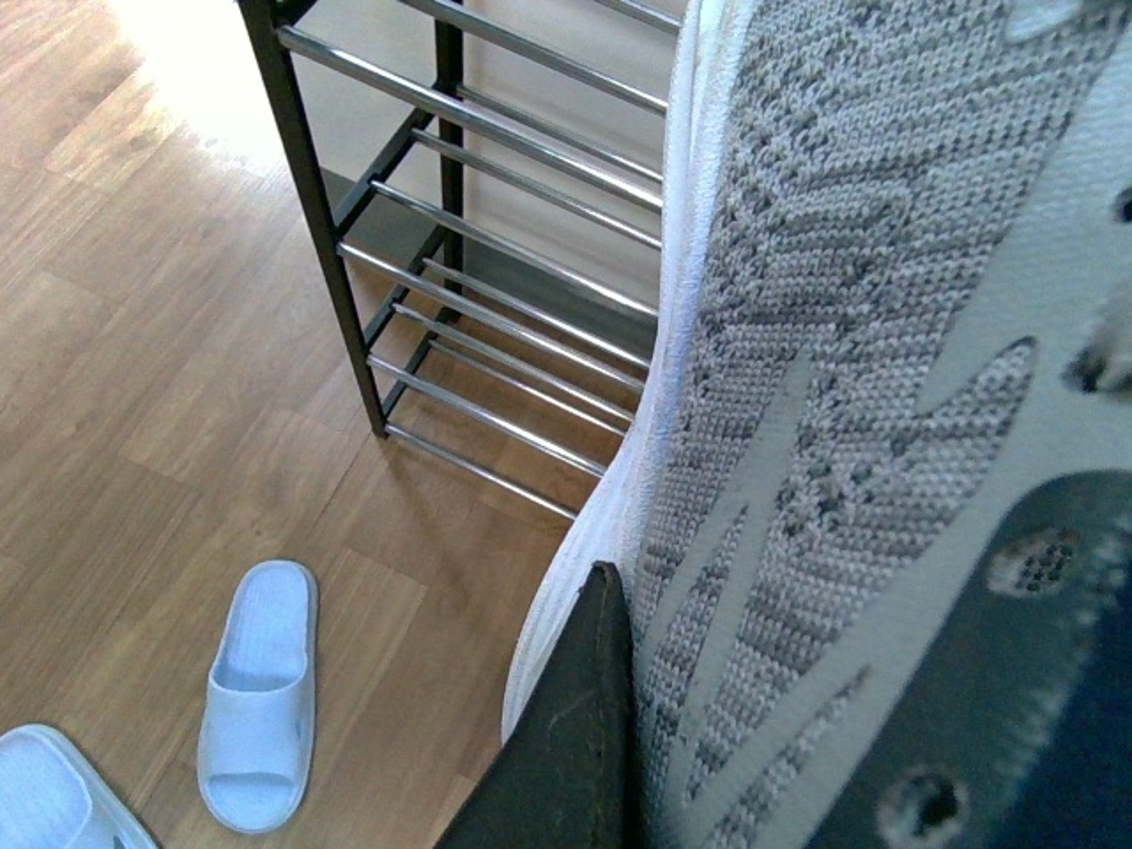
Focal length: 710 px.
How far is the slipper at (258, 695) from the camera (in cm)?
57.7
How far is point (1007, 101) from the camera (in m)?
0.06
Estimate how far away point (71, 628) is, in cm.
61.0
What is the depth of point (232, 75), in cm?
90.2
